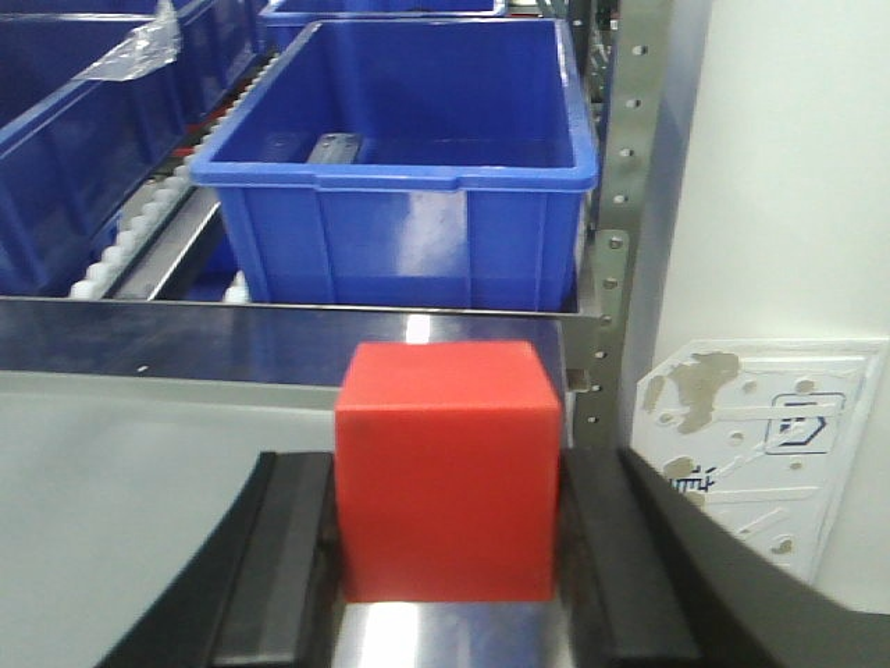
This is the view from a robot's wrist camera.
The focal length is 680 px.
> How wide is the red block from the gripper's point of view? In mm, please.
34 millimeters
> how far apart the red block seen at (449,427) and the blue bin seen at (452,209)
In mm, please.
514 millimeters
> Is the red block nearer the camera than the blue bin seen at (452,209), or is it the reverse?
the red block
